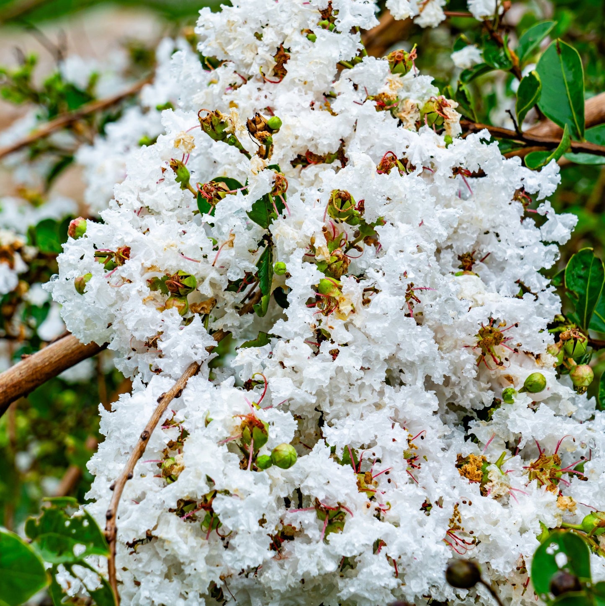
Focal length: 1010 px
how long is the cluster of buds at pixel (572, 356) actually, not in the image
2.4 cm
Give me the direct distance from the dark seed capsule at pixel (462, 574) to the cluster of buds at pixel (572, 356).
10.3 cm
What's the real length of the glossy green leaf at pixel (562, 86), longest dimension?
3.7 cm
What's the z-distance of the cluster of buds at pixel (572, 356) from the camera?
34.6 cm
